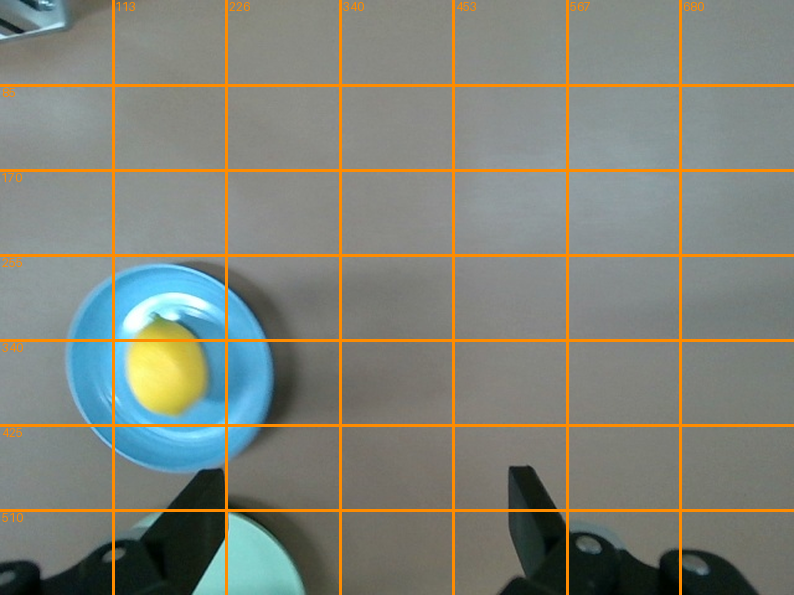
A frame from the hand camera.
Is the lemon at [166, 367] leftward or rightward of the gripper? In this image, the lemon at [166, 367] sits on the gripper's left.
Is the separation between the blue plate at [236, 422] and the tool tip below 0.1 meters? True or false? False
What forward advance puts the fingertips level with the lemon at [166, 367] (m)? The along-axis distance from the fingertips to the lemon at [166, 367] works out to 0.224 meters.
